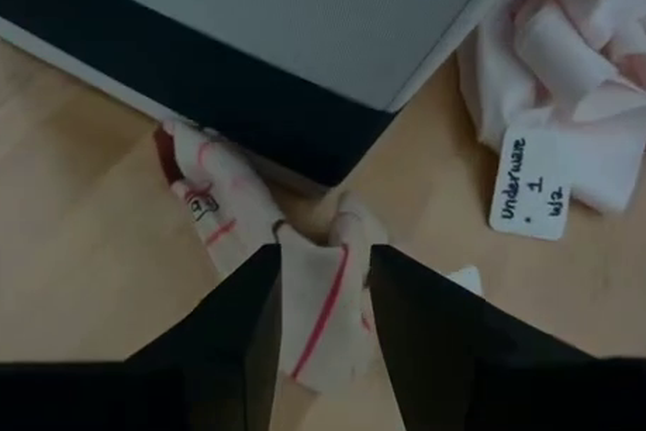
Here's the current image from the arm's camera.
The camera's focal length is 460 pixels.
wrist-cam end effector alignment to the pink garment located at (587, 55) (mm)	135 to the right / 40 up
remaining stroke from fingertips to the pink garment located at (587, 55) (mm)	130
the paper tag located at (528, 211) range from camera (mm)	218
